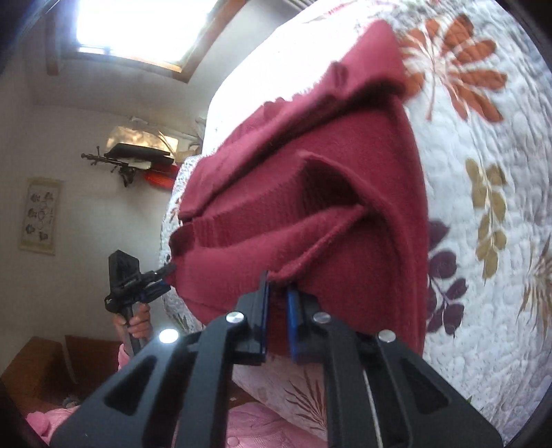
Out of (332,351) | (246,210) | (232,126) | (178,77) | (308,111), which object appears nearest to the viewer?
(332,351)

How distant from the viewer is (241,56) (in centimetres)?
147.2

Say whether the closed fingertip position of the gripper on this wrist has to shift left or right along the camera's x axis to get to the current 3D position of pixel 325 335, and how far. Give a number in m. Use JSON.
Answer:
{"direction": "right", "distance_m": 0.019}

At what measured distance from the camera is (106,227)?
1.852 metres

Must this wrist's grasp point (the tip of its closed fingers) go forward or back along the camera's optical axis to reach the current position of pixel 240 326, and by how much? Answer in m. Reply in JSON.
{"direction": "back", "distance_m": 0.049}

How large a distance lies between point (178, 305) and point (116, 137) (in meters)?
2.744

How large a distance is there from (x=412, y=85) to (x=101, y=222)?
271.7 centimetres

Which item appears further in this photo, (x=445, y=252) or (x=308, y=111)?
(x=308, y=111)

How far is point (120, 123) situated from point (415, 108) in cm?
320.3

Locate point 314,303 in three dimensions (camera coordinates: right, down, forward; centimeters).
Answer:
(1.9, 3.8, 10.0)

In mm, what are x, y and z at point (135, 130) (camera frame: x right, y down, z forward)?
(-1930, -1307, 2190)

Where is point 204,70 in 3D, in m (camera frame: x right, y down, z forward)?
(-0.731, -1.587, 1.618)

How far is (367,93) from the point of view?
131 millimetres

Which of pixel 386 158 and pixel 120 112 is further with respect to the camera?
pixel 120 112

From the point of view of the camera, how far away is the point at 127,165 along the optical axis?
1.830 meters

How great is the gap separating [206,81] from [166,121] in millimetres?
971

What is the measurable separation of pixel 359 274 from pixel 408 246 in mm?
37

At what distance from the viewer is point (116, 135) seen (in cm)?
200.2

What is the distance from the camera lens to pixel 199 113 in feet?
7.479

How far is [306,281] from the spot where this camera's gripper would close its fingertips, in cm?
1.9

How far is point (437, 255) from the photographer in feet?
0.405

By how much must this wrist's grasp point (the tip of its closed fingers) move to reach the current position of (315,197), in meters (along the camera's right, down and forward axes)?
(0.030, -0.060, 0.039)

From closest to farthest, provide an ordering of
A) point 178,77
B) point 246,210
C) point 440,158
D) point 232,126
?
point 440,158 < point 246,210 < point 232,126 < point 178,77

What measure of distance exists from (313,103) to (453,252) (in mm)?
172

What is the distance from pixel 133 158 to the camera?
1.836m

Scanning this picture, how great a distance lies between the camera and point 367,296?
123 mm
